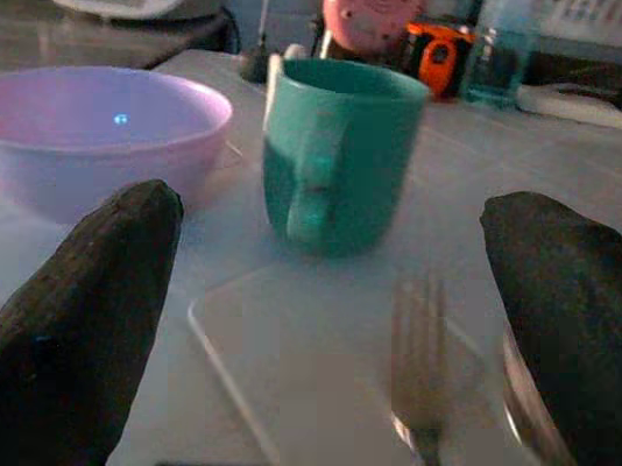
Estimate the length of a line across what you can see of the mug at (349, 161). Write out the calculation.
Actual size ≈ 7.6 cm
Edge pixels: (264, 137), (404, 177)
Apparent size = sqrt((404 - 264)^2 + (177 - 137)^2) = 146 px
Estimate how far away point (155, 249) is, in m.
0.09
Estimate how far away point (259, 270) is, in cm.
24.0
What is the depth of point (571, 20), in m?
0.62
